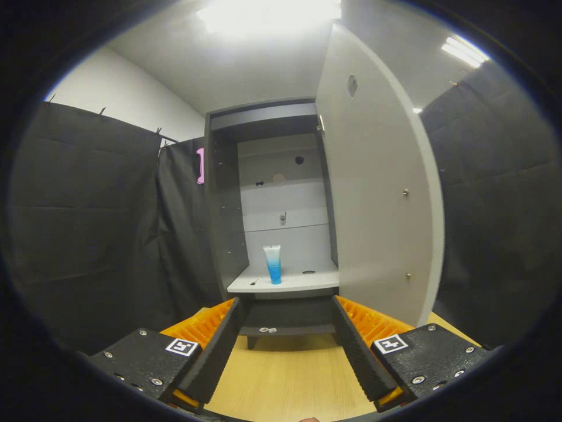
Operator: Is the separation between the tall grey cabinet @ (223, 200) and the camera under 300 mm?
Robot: no
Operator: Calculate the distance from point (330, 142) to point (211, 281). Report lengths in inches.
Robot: 41.0 in
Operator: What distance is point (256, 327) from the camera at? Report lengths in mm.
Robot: 516 mm
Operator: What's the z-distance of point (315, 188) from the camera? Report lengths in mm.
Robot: 768 mm
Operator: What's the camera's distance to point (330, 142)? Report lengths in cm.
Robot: 44.1 cm
